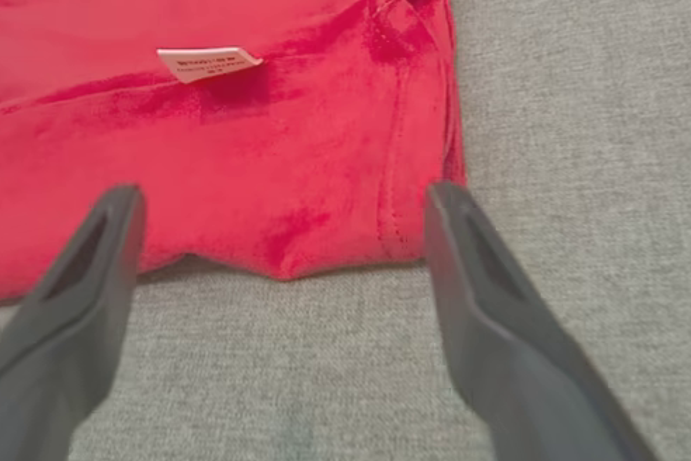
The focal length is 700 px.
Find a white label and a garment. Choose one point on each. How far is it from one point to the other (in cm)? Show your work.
White label: at (207, 65), depth: about 22.4 cm
Garment: at (216, 139), depth: about 22.1 cm
Offset across the image: about 2.4 cm
Depth offset = 22.4 - 22.1 = 0.3 cm
Distance = sqrt(offset across the image^2 + depth offset^2) = sqrt(2.4^2 + 0.3^2) = 2.4 cm
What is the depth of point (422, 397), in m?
0.148
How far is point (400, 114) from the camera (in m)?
0.195
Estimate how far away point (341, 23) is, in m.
0.226
